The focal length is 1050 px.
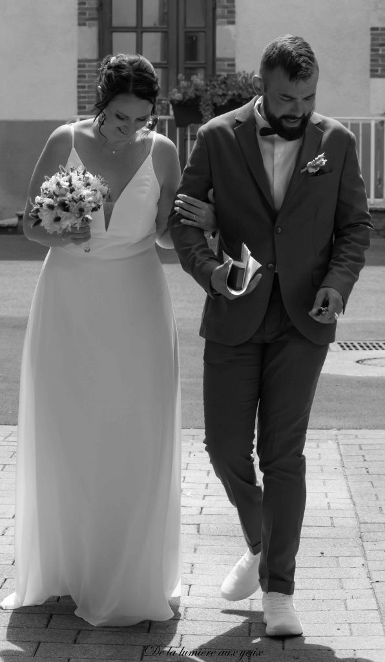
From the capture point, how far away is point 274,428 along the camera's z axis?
12.4 ft

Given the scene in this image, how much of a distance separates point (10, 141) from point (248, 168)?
567 inches

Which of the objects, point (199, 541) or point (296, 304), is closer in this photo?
point (296, 304)

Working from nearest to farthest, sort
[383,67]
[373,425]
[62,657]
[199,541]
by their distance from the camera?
[62,657], [199,541], [373,425], [383,67]

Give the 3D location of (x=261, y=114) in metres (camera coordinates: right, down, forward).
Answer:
(0.25, -0.78, 3.80)

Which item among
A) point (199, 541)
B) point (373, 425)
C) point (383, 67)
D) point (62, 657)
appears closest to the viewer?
point (62, 657)

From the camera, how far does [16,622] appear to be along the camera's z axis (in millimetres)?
3797

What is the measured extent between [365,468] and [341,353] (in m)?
3.42

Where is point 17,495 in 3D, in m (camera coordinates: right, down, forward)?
(-0.67, 0.63, 4.04)

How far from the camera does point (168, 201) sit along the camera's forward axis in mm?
4094

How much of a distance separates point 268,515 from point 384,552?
3.21 feet

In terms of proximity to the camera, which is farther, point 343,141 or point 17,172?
point 17,172

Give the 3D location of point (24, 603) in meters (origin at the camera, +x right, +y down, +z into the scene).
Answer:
(-0.63, 1.02, 3.92)

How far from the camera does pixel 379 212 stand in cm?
1578

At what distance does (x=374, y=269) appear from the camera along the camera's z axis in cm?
1342

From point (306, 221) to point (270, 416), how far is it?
713 mm

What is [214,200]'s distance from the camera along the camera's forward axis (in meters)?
3.84

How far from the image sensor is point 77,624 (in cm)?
381

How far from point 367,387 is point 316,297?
14.8 ft

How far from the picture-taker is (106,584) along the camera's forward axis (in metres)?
3.88

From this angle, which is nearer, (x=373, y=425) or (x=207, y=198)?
(x=207, y=198)

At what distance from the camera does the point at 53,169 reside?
4.03m

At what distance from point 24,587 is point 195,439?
8.97 ft
